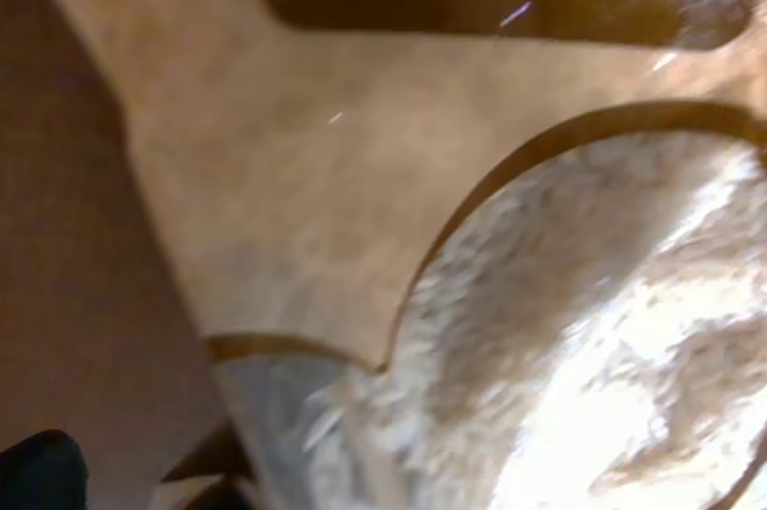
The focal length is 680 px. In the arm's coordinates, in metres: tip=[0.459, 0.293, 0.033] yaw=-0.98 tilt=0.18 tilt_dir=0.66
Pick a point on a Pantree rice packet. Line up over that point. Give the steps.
Pantree rice packet: pixel (500, 332)
Where the gripper would land: (454, 421)
Error right in the picture ≈ 0.007 m
Error up in the picture ≈ 0.014 m
Picture right, in the arm's axes = (cos(yaw), sin(yaw)) = (cos(-0.98), sin(-0.98)) = (0.557, -0.830)
Picture up, in the arm's axes = (-sin(yaw), cos(yaw)) = (0.830, 0.557)
Move = error right × picture right + error up × picture up = 0.007 × (0.557, -0.830) + 0.014 × (0.830, 0.557) = (0.016, 0.002) m
New position = tip + move = (0.459, 0.293) + (0.016, 0.002) = (0.475, 0.295) m
Distance to move = √(0.016² + 0.002²) = 0.016 m
Lined up already (within 0.02 m)? 0.016 < 0.02, so yes
